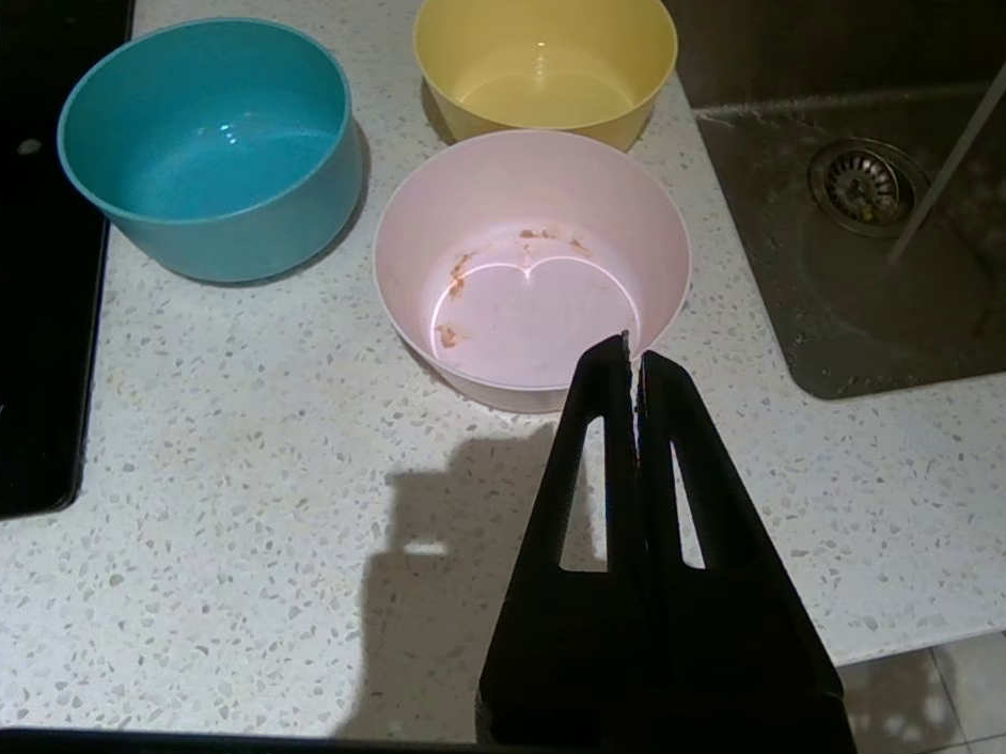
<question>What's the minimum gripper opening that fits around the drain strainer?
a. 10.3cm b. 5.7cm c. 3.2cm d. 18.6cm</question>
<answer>a. 10.3cm</answer>
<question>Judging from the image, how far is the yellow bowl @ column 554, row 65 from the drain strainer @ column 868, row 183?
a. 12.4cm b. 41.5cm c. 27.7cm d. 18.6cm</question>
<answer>b. 41.5cm</answer>
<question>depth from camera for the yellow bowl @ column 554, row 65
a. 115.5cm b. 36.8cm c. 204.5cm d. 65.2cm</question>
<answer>b. 36.8cm</answer>
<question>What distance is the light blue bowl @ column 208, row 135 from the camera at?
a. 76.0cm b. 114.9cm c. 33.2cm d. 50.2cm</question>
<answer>c. 33.2cm</answer>
